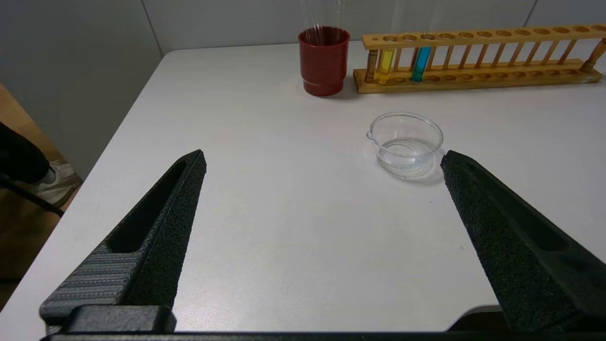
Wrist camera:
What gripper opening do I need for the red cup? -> Roughly 73 mm.
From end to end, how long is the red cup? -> Roughly 113 mm.
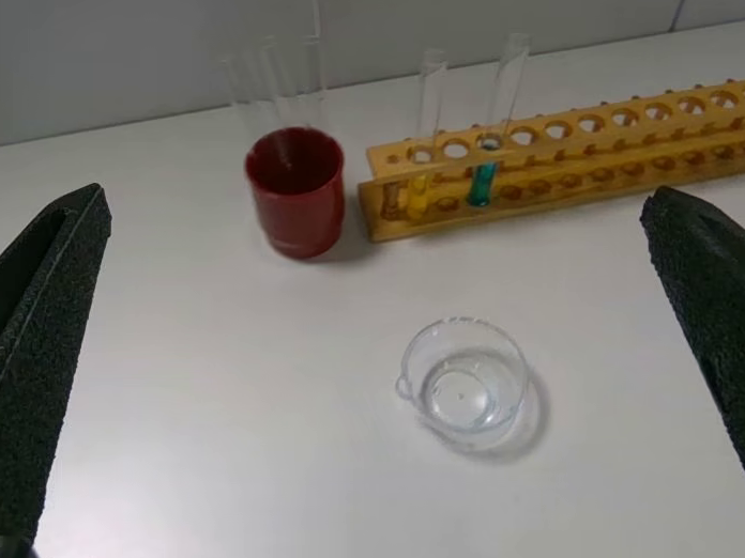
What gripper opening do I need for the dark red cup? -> Roughly 72 mm.
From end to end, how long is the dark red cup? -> Roughly 112 mm.
